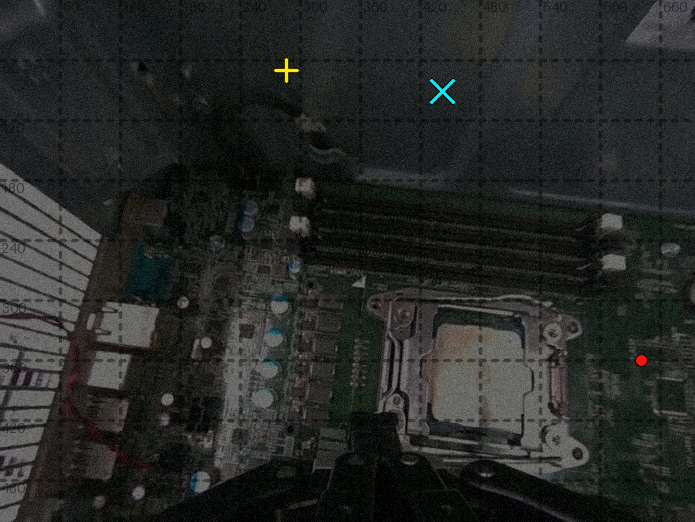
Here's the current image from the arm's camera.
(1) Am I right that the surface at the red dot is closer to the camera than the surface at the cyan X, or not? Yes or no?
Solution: no
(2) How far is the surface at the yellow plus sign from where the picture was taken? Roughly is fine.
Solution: 6 inches
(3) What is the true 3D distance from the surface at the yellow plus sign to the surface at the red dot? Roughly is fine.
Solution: 8 inches
